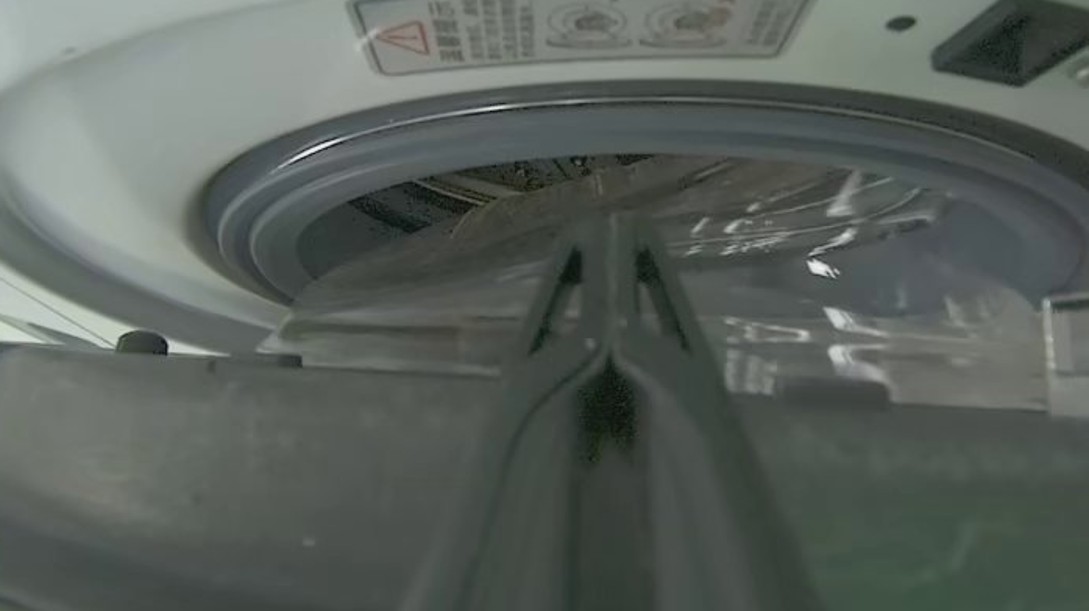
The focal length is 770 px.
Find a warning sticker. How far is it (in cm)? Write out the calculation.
Pixel: (640, 16)
Endpoints: (360, 34), (803, 13)
Span in pixels = √((803 − 360)² + (34 − 13)²) = 443 px
Physical span ≈ 8.9 cm
Depth = focal length × physical span ÷ span in pixels = 770 × 8.9 ÷ 443 = 15.5 cm
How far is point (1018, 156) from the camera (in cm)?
18.8
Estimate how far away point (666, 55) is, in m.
0.165
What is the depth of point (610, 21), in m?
0.152
